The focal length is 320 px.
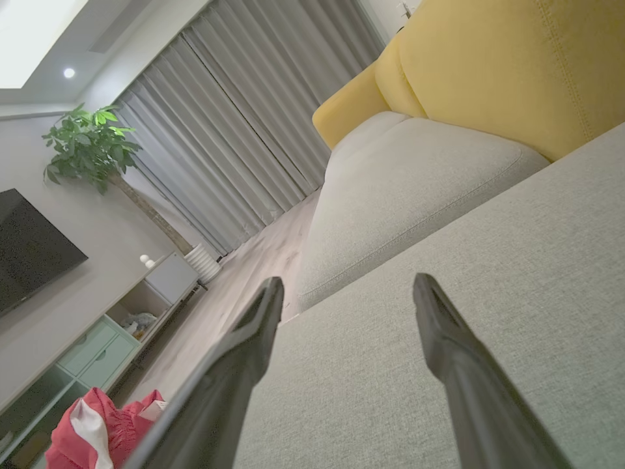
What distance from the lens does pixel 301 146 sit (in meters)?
3.715

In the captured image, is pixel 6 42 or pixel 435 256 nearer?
pixel 435 256

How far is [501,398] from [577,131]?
58.4 cm

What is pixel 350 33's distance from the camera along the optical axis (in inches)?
129.44

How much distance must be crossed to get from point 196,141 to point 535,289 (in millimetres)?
4007

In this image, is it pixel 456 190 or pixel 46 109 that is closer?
pixel 456 190

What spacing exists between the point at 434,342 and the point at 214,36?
400.3 cm

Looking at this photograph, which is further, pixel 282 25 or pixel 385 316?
pixel 282 25

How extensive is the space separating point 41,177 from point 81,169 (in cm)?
32.0

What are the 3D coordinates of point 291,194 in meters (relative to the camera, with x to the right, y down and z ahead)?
(-0.236, -0.468, 3.918)

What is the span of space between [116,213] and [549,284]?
3.729 m

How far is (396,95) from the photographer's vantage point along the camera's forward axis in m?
1.848

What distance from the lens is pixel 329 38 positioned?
3.322 m

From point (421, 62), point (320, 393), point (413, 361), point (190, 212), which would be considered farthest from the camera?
point (190, 212)

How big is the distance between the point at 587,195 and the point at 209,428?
356 millimetres

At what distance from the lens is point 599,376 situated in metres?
0.152

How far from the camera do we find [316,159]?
375.1 cm

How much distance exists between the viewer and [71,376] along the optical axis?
1.918 metres

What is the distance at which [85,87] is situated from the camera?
3.602 metres

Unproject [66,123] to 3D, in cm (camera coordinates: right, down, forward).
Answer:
(-216.7, -97.4, 307.2)

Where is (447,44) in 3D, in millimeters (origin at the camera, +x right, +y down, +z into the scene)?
(312, -439, 745)

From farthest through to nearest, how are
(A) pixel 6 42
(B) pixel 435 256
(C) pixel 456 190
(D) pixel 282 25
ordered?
1. (D) pixel 282 25
2. (A) pixel 6 42
3. (C) pixel 456 190
4. (B) pixel 435 256

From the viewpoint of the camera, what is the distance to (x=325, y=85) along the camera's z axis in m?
3.473
